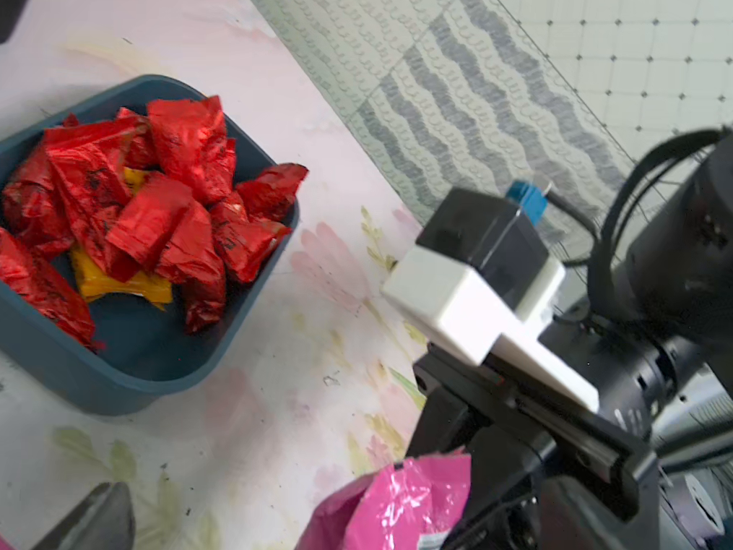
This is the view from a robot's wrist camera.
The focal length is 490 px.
### The pink packet located at (380, 526) vs the yellow packet located at (144, 285), closer to tool tip? Tell me briefly.
The closer one is the pink packet.

### What's the distance from my viewpoint to the blue storage box located at (154, 361)? Tell me briefly.
Approximately 327mm.

### left or right for the blue storage box located at (154, 361)
Tell me briefly.
It's left for the blue storage box located at (154, 361).

